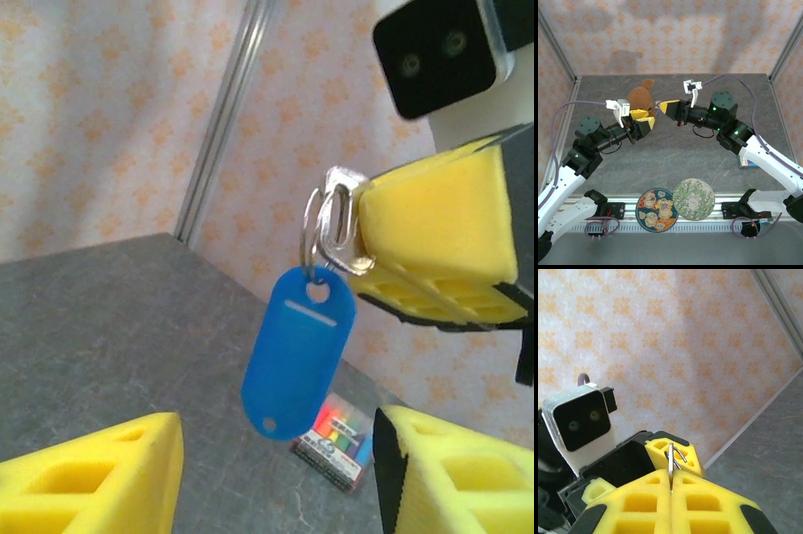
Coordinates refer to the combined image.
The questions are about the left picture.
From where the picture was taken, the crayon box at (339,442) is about 59.0 centimetres away.
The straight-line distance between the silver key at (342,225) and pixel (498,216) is 3.8 centimetres.
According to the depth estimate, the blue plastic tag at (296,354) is 10.2 centimetres from the camera.
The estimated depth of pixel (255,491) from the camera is 49.7 centimetres.
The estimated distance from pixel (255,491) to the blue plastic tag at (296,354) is 46.1 centimetres.
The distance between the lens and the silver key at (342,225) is 10.3 centimetres.
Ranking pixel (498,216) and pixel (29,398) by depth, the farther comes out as pixel (29,398).
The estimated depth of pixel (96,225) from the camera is 80.8 centimetres.
